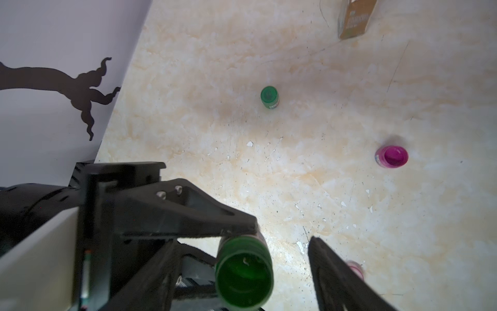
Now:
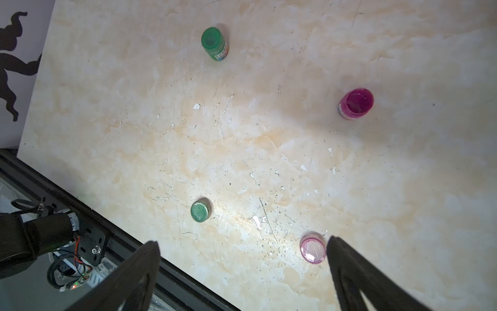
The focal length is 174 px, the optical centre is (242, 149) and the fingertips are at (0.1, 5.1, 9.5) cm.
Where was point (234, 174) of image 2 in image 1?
[281, 204]
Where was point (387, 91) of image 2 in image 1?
[418, 146]
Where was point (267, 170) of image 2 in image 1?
[311, 203]
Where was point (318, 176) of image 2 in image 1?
[357, 212]
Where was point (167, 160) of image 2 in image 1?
[222, 186]
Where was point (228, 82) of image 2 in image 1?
[279, 126]
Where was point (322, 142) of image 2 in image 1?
[361, 184]
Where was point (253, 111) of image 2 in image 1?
[299, 152]
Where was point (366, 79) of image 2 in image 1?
[400, 135]
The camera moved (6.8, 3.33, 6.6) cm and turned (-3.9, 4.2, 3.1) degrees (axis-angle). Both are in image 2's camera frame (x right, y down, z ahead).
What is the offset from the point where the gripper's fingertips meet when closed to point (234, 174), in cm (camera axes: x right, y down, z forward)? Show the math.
Match in image 1: (281, 204)
Lens distortion: small
Without the rotation = (281, 204) rotated by (3.9, -4.2, -3.1) degrees = (270, 189)
Disparity in x = 270 - 234 = 36 px
Pixels from centre = 270 - 242 = 28 px
Depth = (focal length · move right - pixels from centre · move ahead) / disparity = (174 · 6.8 - 28 · 6.6) / 36 = (1183.2 - 184.8) / 36 = 998.4 / 36 = 27.7 cm
Right of the camera ≈ -1.2 cm
Down from the camera ≈ 3.7 cm
From the fingertips = (right, down, depth) - fingertips = (-1.2, 3.7, 27.7) - (0.1, 5.1, 9.5) = (-1.3, -1.4, 18.2) cm
Is that point where the fingertips would close? no
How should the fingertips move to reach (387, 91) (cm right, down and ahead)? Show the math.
Match in image 1: (418, 146)
Lens distortion: small, but non-square pixels can throw off triangulation
Depth by eye ≈ 23.1 cm
Right of the camera ≈ 19.3 cm
Down from the camera ≈ -7.2 cm
From the fingertips = (right, down, depth) - fingertips = (19.3, -7.2, 23.1) - (0.1, 5.1, 9.5) = (19.2, -12.3, 13.6) cm
Is that point where the fingertips would close? no
